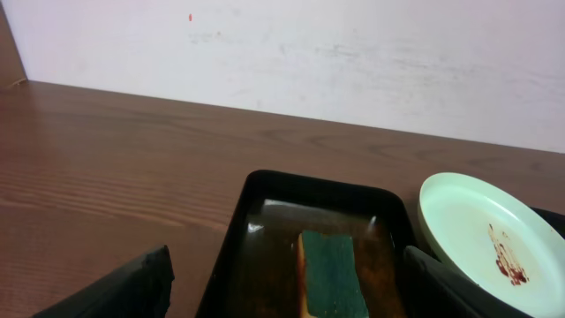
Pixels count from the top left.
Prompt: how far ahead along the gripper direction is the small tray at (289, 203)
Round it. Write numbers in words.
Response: nine inches

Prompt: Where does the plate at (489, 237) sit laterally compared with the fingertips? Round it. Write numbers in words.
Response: right: nine inches

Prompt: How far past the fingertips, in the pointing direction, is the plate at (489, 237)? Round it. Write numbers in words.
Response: seven inches

